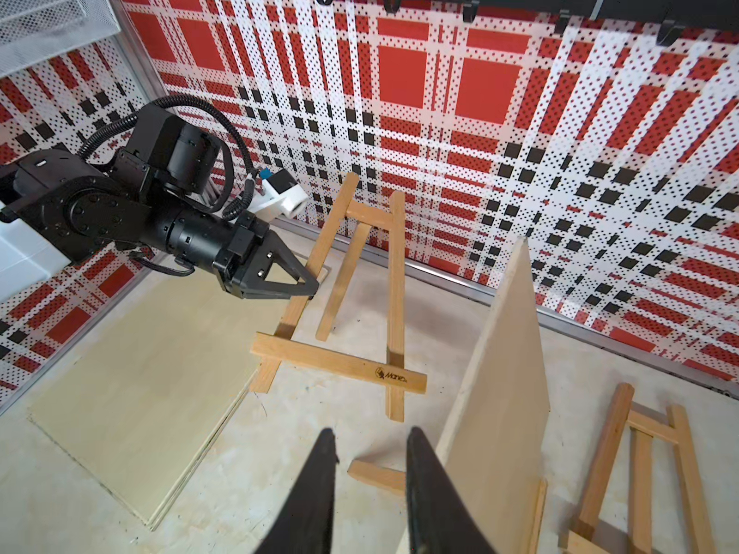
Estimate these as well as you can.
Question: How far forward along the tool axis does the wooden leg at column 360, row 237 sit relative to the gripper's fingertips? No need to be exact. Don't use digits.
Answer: Thirty-six centimetres.

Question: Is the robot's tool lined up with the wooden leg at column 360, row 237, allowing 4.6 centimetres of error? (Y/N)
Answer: N.

